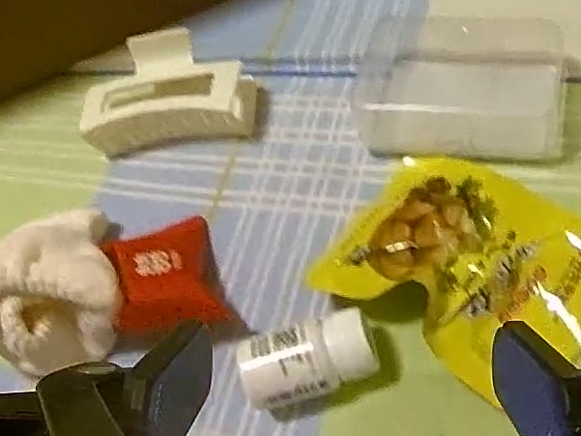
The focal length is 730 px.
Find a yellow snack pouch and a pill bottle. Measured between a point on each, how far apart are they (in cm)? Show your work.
Yellow snack pouch: at (496, 254), depth ≈ 25.3 cm
Pill bottle: at (307, 360), depth ≈ 24.1 cm
Gap in the image plane ≈ 7.5 cm
Depth gap = 25.3 - 24.1 = 1.2 cm
Straight-line distance = sqrt(gap in the image plane^2 + depth gap^2) = sqrt(7.5^2 + 1.2^2) = 7.6 cm
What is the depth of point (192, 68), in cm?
34.0
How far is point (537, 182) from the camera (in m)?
0.286
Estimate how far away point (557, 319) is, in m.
0.245
